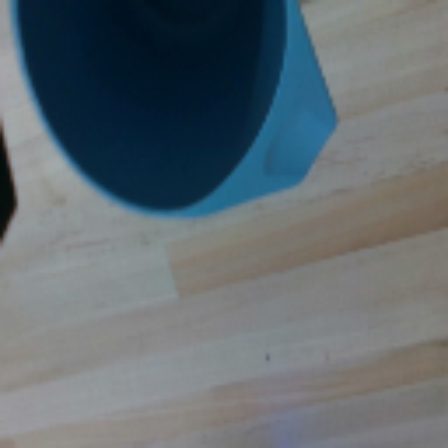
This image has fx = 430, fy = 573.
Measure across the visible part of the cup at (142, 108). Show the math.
Physical span ≈ 9.0 cm
Opposite edges: (40, 108), (330, 108)
Span in pixels = 330 − 40 = 290 px
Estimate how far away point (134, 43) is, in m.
0.19
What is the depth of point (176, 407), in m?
0.34
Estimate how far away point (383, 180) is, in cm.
24.9
